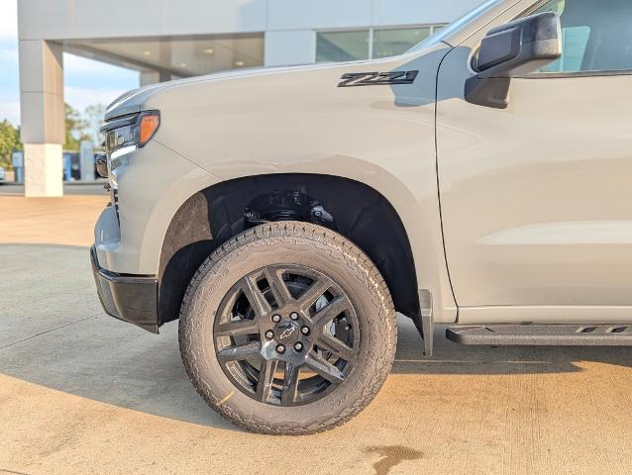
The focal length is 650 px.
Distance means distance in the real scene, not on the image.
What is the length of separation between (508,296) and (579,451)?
0.68m

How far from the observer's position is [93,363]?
3830 millimetres

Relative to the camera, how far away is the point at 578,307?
2.67 meters

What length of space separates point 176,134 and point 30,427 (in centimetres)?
146

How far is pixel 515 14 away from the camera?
8.86ft

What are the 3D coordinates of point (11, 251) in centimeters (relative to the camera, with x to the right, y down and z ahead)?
(-387, 18, 831)

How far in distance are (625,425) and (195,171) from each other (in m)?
2.18

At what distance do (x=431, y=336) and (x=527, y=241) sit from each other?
21.7 inches

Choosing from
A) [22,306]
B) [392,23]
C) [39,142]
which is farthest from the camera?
[39,142]

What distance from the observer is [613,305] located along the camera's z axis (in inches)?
105

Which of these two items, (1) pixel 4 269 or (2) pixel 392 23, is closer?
(1) pixel 4 269

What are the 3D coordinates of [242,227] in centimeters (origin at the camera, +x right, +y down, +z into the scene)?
(-35, -5, 314)

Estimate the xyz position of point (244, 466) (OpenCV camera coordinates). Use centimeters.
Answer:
(-28, 89, 254)

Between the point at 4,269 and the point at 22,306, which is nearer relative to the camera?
the point at 22,306

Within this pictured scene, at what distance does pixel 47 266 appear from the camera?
7.21 metres

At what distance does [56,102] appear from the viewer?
19.3 m

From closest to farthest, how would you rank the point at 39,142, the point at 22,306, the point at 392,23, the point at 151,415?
the point at 151,415 < the point at 22,306 < the point at 392,23 < the point at 39,142

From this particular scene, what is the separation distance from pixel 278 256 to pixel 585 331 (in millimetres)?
1293

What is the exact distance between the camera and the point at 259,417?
273 cm

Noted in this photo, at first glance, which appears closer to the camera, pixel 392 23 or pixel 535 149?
pixel 535 149

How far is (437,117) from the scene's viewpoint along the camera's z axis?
2631 mm

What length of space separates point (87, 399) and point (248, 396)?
996 mm

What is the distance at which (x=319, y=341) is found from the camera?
8.93 ft
